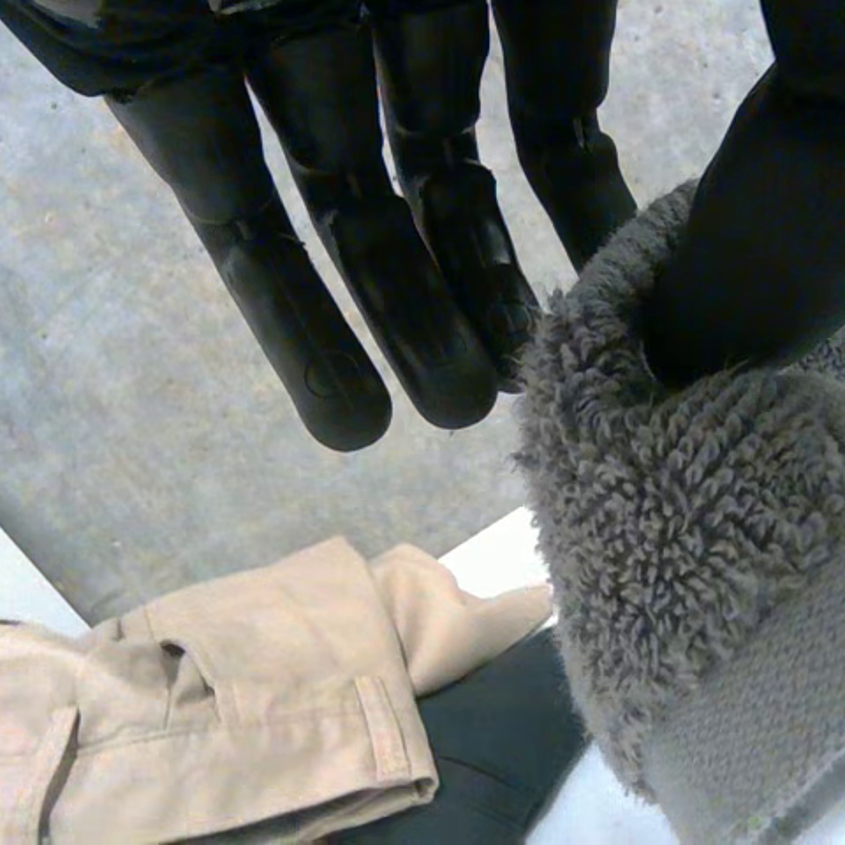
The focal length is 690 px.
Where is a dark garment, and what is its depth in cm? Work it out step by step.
Pixel: (470, 757)
Endpoints: (427, 730), (546, 809)
Size in pixels = √((546 − 427)² + (809 − 730)²) = 143 px
True size ≈ 6.6 cm
Depth = focal length × true size / size in pixels = 690 × 6.6 / 143 = 31.8 cm
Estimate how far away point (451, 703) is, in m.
0.35
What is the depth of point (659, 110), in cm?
63.0
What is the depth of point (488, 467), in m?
0.66
